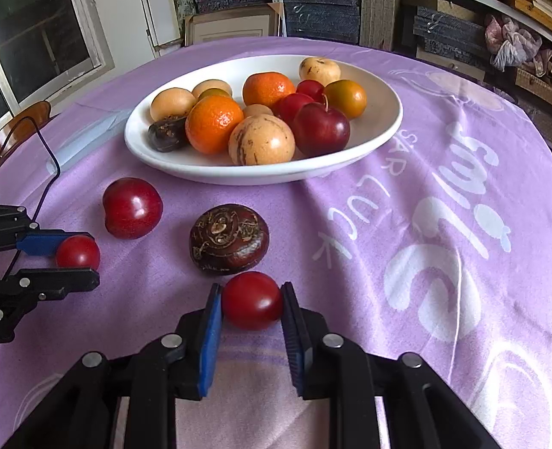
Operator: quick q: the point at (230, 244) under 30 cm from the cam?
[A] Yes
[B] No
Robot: [A]
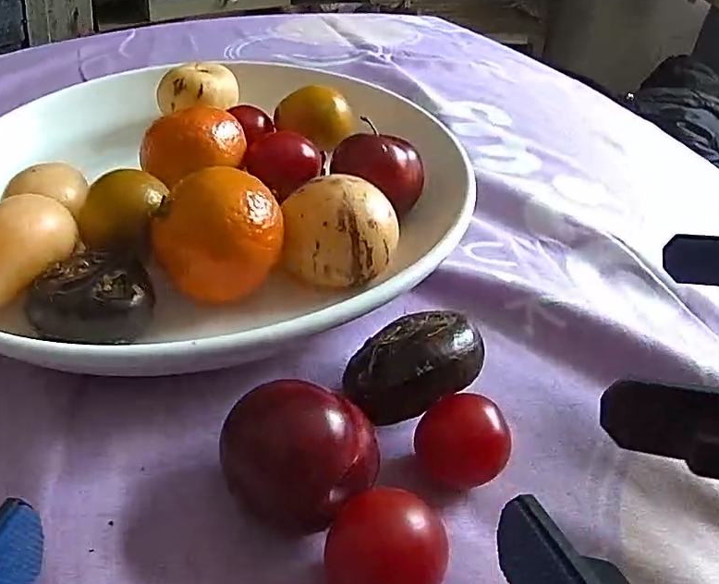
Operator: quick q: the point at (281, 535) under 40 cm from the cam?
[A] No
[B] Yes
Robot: [B]
